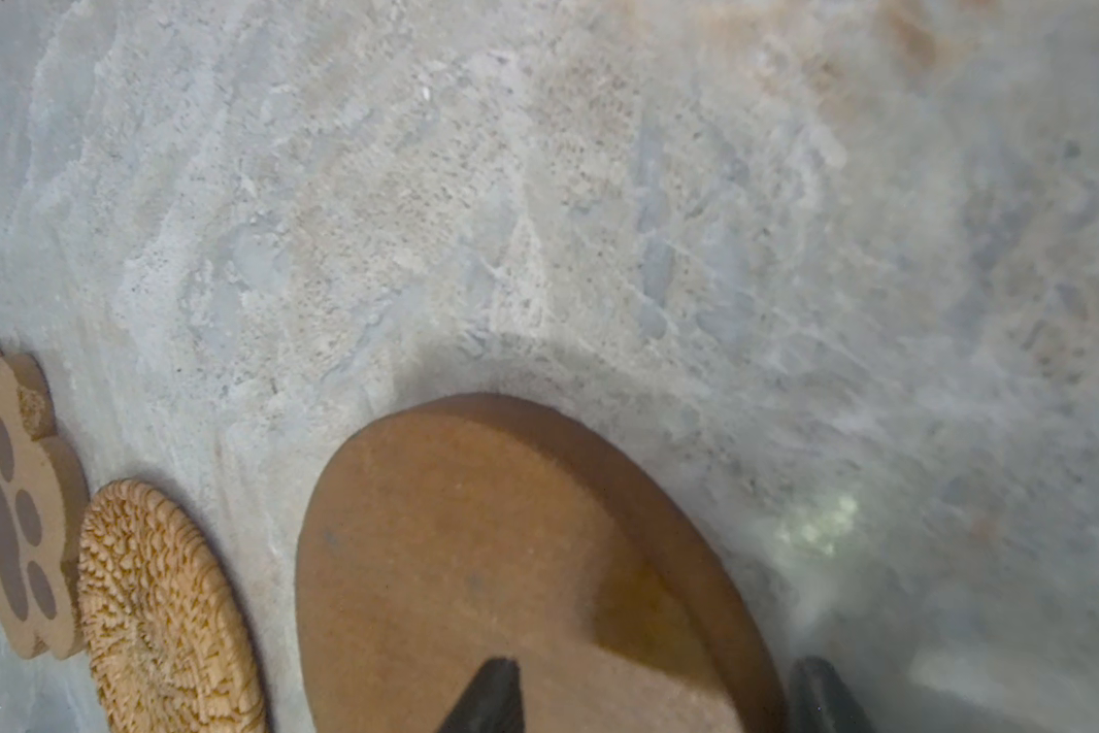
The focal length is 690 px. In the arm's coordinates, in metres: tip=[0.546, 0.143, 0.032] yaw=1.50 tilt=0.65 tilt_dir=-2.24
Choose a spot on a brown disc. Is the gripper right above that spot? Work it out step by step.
Brown disc: pixel (491, 537)
Where the gripper would land: (656, 687)
Gap right in the image ≈ -0.031 m
Gap up in the image ≈ 0.013 m
Image right, in the arm's axes = (cos(yaw), sin(yaw)) = (cos(1.50), sin(1.50)) = (0.071, 0.997)
Image up, in the arm's axes = (-sin(yaw), cos(yaw)) = (-0.997, 0.071)
Move = gap right * image right + gap up * image up = -0.031 * (0.071, 0.997) + 0.013 * (-0.997, 0.071) = (-0.015, -0.030) m
New position = tip + move = (0.546, 0.143) + (-0.015, -0.030) = (0.531, 0.113) m
Distance to move = sqrt((-0.015)^2 + (-0.030)^2) = 0.034 m
Lined up (within 0.02 m)? 0.034 >= 0.02, so no
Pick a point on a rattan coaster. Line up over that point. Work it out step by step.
Rattan coaster: pixel (174, 674)
Where the gripper would land: (656, 687)
Gap right in the image ≈ -0.169 m
Gap up in the image ≈ -0.063 m
Image right, in the arm's axes = (cos(yaw), sin(yaw)) = (cos(1.50), sin(1.50)) = (0.071, 0.997)
Image up, in the arm's axes = (-sin(yaw), cos(yaw)) = (-0.997, 0.071)
Move = gap right * image right + gap up * image up = -0.169 * (0.071, 0.997) + (-0.063) * (-0.997, 0.071) = (0.051, -0.173) m
New position = tip + move = (0.546, 0.143) + (0.051, -0.173) = (0.597, -0.030) m
Distance to move = sqrt(0.051^2 + (-0.173)^2) = 0.180 m
Lined up to begin with (within 0.02 m)? 0.180 >= 0.02, so no
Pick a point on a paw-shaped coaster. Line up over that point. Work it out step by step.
Paw-shaped coaster: pixel (17, 468)
Where the gripper would land: (656, 687)
Gap right in the image ≈ -0.274 m
Gap up in the image ≈ -0.023 m, after correcting for the viewing angle (in raw pixels, the point is above the landing spot)
Image right, in the arm's axes = (cos(yaw), sin(yaw)) = (cos(1.50), sin(1.50)) = (0.071, 0.997)
Image up, in the arm's axes = (-sin(yaw), cos(yaw)) = (-0.997, 0.071)
Move = gap right * image right + gap up * image up = -0.274 * (0.071, 0.997) + (-0.023) * (-0.997, 0.071) = (0.003, -0.275) m
New position = tip + move = (0.546, 0.143) + (0.003, -0.275) = (0.549, -0.132) m
Distance to move = sqrt(0.003^2 + (-0.275)^2) = 0.275 m
Lined up to begin with (within 0.02 m)? 0.275 >= 0.02, so no
